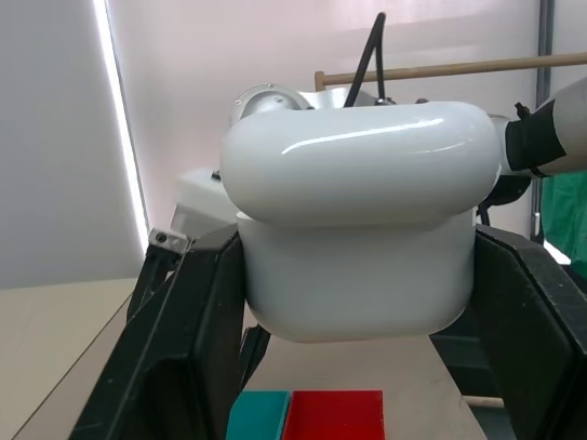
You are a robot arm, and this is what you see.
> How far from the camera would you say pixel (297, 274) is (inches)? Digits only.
4
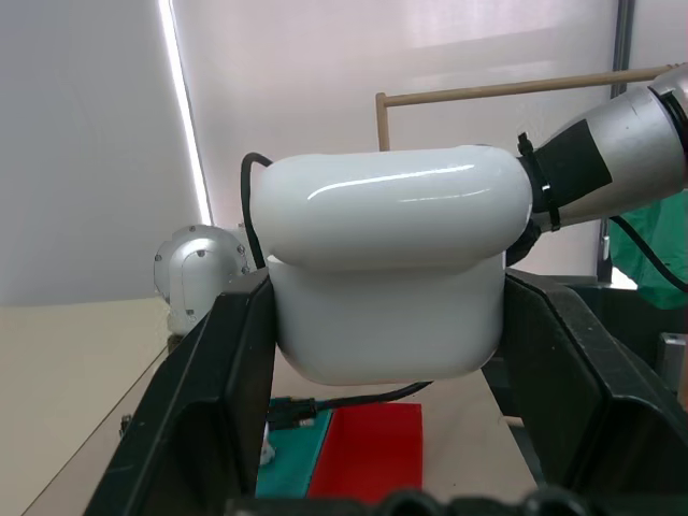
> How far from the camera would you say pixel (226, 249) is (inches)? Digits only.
12
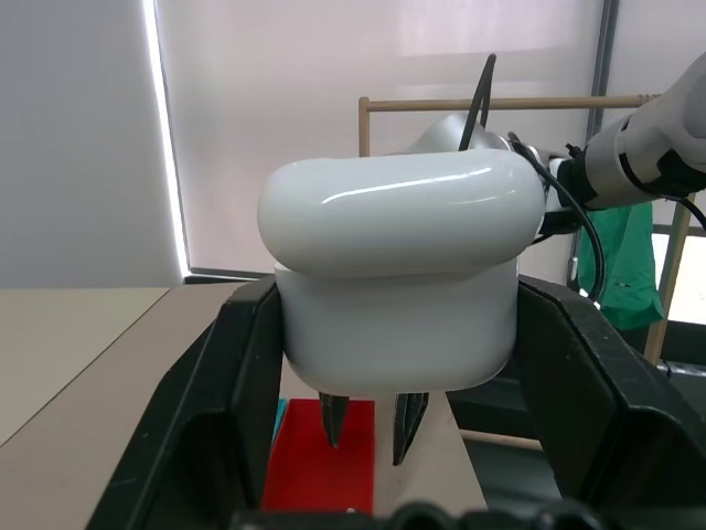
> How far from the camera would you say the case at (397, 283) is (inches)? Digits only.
3
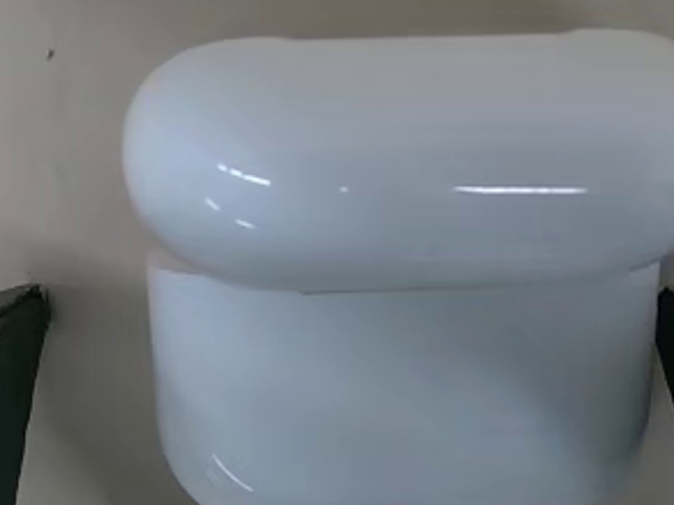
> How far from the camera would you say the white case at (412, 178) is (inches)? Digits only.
3
